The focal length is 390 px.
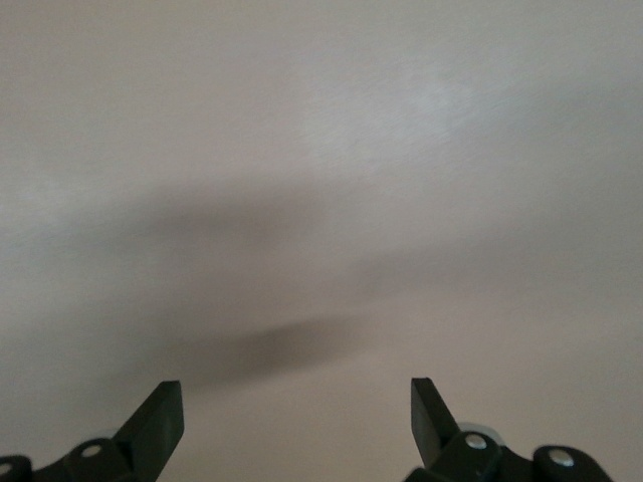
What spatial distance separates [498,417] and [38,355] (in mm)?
318

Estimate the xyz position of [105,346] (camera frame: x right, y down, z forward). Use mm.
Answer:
(-142, 68, 252)

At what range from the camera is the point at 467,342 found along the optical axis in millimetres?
267

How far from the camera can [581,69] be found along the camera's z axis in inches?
9.42

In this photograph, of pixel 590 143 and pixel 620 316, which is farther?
pixel 620 316

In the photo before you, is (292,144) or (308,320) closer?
(292,144)

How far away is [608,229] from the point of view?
258 millimetres

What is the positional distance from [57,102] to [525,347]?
33.8cm

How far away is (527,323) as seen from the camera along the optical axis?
0.267m

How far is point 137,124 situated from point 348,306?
0.565 ft

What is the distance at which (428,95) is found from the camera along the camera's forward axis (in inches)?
9.32

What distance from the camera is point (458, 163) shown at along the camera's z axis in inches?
9.65

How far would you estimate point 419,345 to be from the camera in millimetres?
265

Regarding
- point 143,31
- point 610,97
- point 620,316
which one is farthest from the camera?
point 620,316

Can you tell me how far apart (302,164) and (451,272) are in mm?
120

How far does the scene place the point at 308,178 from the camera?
0.792 feet

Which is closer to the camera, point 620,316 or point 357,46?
point 357,46

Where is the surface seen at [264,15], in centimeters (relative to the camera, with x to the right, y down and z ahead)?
(-3.4, -13.2, 22.3)

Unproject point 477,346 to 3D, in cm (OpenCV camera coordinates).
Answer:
(10.6, 7.2, 26.8)

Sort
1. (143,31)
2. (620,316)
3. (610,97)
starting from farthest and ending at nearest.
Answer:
1. (620,316)
2. (610,97)
3. (143,31)

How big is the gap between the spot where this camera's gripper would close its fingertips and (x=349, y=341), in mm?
102

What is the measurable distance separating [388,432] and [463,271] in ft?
0.414

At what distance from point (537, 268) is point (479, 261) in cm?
4.1

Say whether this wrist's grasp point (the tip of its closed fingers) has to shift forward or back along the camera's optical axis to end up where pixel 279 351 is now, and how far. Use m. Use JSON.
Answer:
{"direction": "forward", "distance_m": 0.096}

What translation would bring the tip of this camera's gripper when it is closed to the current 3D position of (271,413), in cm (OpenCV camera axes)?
(-2.5, 5.8, 10.3)

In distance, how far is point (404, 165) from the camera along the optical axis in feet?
0.798

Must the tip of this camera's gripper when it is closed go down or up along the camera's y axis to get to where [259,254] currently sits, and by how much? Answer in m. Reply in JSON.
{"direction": "up", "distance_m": 0.052}
